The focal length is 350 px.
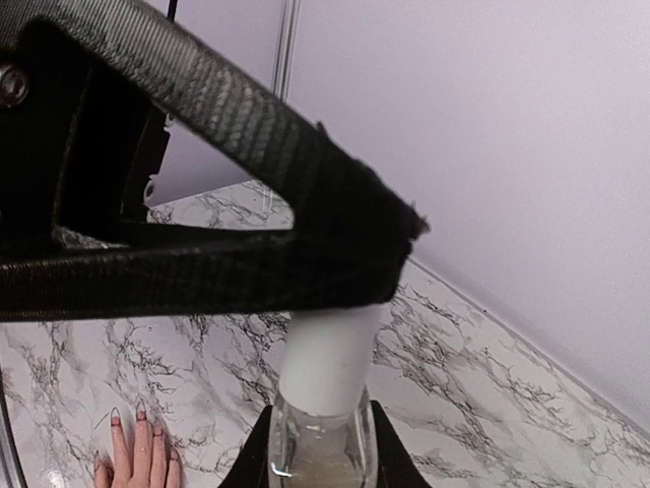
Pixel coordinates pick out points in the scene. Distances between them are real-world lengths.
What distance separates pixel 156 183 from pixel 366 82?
0.50 meters

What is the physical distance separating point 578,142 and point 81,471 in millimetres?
764

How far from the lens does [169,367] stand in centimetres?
39.9

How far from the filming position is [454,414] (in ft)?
1.31

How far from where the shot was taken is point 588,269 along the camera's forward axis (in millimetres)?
437

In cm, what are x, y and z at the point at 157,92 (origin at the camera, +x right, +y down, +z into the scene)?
(-2.2, -2.1, 4.3)

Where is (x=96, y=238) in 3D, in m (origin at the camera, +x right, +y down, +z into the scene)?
(-0.052, -0.001, 0.073)

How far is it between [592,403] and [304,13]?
99.2 centimetres

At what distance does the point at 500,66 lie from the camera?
459 mm

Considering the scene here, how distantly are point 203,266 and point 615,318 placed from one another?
62.9 cm

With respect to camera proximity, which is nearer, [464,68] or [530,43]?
[530,43]

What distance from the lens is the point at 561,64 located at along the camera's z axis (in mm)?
384

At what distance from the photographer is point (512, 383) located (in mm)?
446

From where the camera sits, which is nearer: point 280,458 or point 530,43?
point 280,458

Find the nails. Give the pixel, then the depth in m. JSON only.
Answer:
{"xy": [141, 413], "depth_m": 0.313}

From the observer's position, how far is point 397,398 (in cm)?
41.5

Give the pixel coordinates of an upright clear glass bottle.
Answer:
[320, 447]

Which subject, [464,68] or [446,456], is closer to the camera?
[446,456]

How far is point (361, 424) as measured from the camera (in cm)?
6.8
